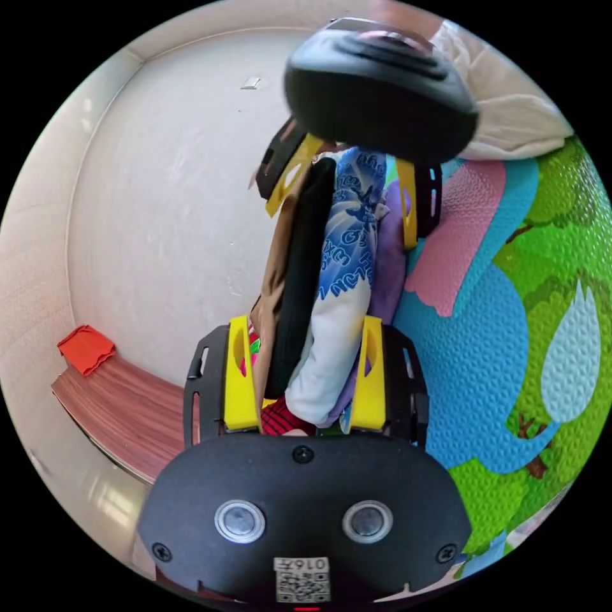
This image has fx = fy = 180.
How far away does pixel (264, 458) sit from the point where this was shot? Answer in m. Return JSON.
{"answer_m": 0.044}

